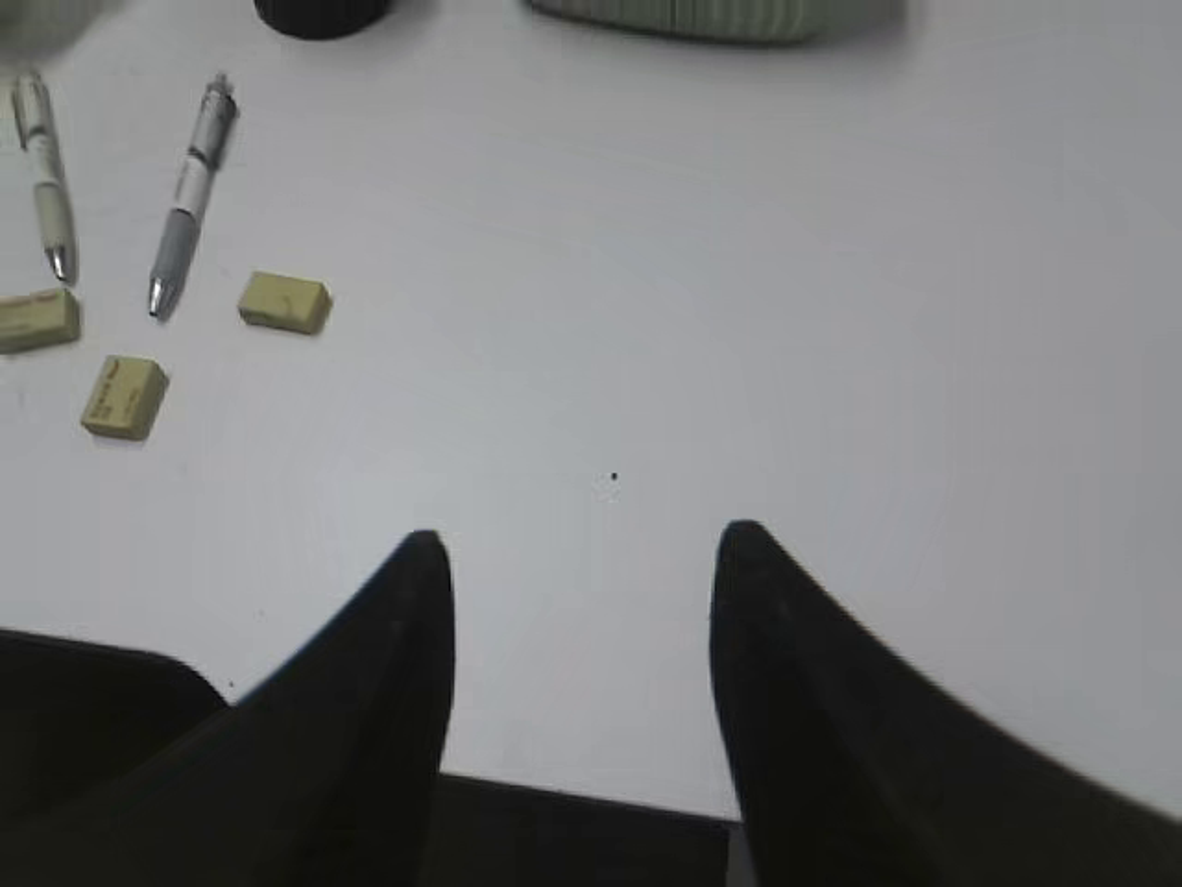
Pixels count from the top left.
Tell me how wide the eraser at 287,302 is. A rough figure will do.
Roughly 2 cm
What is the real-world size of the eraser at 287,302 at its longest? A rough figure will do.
Roughly 4 cm
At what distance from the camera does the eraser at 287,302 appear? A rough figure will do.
Roughly 38 cm
